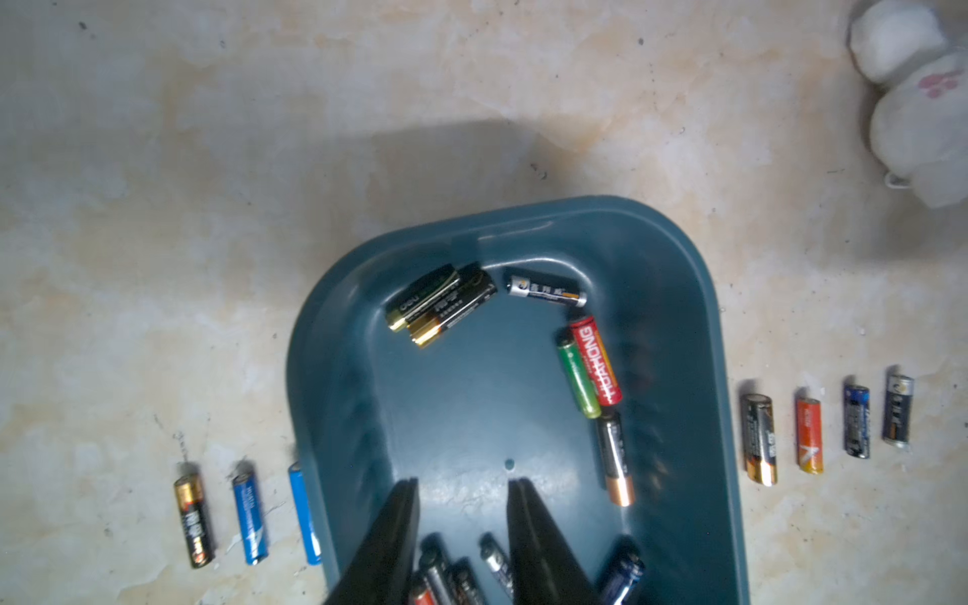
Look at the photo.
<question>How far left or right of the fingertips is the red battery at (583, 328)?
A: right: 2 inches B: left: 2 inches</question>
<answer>A</answer>
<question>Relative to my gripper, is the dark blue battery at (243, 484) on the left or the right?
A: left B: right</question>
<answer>A</answer>
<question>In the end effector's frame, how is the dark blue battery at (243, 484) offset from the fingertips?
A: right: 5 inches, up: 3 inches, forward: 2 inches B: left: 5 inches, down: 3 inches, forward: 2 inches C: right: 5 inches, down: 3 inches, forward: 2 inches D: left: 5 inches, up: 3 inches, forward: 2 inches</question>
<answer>B</answer>
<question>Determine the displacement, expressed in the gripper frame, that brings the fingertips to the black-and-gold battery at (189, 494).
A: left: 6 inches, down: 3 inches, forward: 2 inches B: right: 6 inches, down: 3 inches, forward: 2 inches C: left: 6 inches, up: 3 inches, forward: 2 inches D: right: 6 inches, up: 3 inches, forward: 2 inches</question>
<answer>A</answer>
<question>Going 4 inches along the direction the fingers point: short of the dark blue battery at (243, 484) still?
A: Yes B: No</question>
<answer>B</answer>
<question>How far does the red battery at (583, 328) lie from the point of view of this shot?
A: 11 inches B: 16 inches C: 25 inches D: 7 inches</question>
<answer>D</answer>
